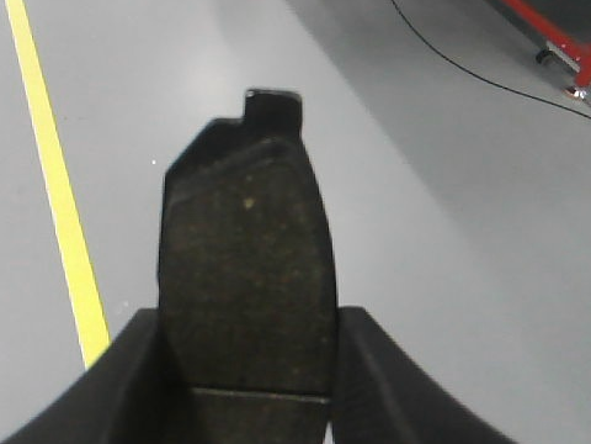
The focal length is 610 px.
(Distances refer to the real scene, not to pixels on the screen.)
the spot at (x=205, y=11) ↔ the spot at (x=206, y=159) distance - 2.28 m
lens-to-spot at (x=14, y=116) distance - 1.60 m
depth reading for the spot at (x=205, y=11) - 2.23 m
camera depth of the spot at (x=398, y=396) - 0.09 m
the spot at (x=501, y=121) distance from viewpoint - 2.18 m
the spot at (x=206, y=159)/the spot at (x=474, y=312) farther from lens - the spot at (x=474, y=312)
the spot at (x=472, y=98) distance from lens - 2.24 m
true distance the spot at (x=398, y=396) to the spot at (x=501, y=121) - 2.23 m
